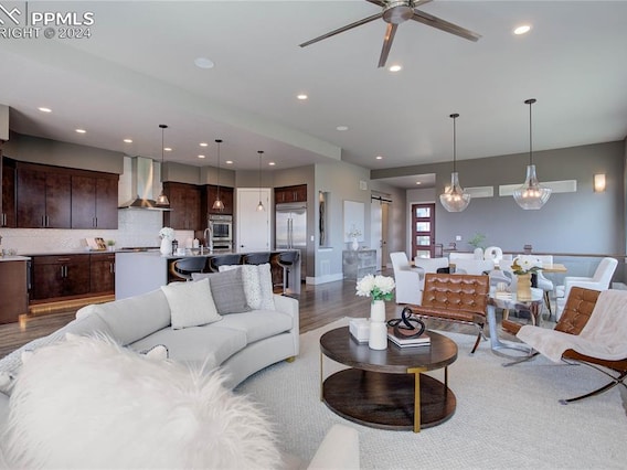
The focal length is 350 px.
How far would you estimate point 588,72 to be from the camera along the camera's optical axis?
4104 mm

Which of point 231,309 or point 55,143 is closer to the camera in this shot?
point 231,309

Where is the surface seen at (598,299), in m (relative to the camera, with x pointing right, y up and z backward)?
(2.43, -0.55, -3.02)

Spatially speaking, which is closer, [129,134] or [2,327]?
[2,327]

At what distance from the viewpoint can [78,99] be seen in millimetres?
4241

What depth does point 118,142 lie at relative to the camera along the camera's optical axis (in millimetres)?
6326

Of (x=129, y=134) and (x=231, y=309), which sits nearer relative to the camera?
(x=231, y=309)

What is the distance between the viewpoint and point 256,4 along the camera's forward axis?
2.87 m

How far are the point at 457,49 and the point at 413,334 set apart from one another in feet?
9.42

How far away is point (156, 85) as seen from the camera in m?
4.29

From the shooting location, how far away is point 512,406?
250 cm

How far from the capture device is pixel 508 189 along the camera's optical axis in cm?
828

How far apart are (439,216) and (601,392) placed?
23.1ft

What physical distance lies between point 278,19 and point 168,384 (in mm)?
3175

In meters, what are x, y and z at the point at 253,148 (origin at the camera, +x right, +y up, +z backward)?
(-1.14, 1.64, -6.61)

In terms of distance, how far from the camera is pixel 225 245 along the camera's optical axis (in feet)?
28.7

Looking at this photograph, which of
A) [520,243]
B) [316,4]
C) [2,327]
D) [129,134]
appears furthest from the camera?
[520,243]

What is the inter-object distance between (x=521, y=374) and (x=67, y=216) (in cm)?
734

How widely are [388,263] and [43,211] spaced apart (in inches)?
388

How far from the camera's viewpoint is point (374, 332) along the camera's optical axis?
2.40 meters

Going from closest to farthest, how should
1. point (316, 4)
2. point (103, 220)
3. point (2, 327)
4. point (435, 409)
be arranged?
point (435, 409) → point (316, 4) → point (2, 327) → point (103, 220)

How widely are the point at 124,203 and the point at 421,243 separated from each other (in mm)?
9649

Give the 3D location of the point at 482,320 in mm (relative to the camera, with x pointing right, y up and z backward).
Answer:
(1666, -841, -3471)
